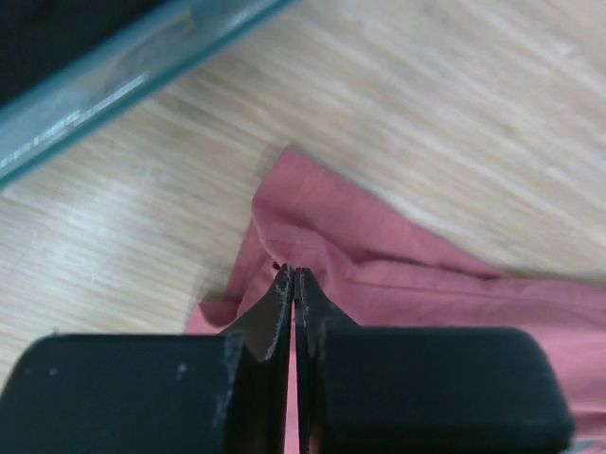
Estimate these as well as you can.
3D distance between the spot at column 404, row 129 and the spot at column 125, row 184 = 14 cm
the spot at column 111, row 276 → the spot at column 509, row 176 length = 21 cm
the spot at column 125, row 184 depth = 17 cm
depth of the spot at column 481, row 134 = 19 cm
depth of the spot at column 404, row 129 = 18 cm
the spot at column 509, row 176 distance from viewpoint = 19 cm
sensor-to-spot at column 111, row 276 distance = 18 cm
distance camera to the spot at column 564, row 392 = 23 cm
